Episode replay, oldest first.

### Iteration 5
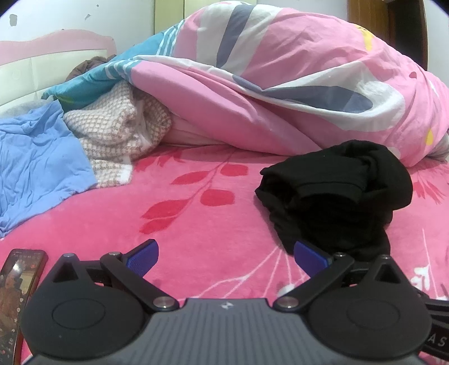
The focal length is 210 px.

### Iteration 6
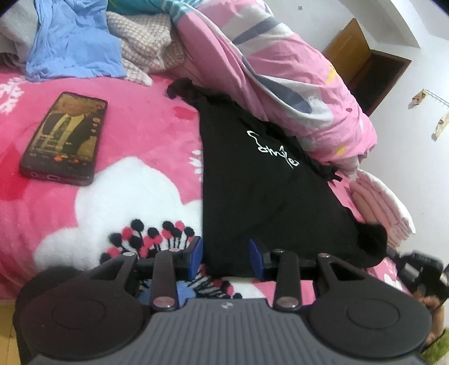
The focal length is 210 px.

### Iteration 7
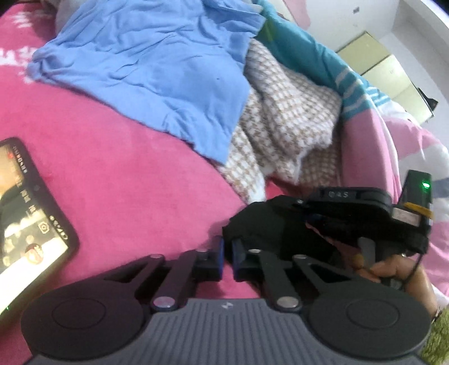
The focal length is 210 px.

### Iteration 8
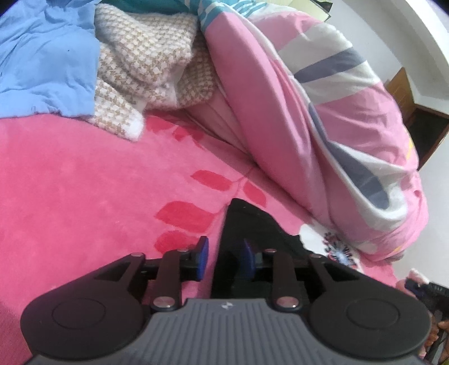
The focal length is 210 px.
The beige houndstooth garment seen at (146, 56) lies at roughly 21.0 centimetres from the camera.
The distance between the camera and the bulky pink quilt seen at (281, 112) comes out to 27.4 centimetres.
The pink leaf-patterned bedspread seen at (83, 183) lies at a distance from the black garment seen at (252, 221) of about 16.3 centimetres.
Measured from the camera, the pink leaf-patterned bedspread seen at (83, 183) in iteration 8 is 13.4 centimetres away.
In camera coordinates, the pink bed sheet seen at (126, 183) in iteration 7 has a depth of 12.5 centimetres.
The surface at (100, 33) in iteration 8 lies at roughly 19.6 centimetres from the camera.
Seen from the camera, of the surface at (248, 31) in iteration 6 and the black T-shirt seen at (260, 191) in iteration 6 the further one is the surface at (248, 31) in iteration 6.
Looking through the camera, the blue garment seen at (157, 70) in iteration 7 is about 19.5 centimetres away.
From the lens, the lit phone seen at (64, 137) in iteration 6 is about 15.7 centimetres away.
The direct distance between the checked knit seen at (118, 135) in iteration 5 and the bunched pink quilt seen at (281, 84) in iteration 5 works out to 29.5 centimetres.
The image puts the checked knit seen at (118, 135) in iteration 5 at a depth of 32.9 centimetres.
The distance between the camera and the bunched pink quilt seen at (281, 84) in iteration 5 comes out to 30.9 centimetres.
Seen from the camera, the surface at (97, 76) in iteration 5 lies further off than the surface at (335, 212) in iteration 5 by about 13.9 centimetres.
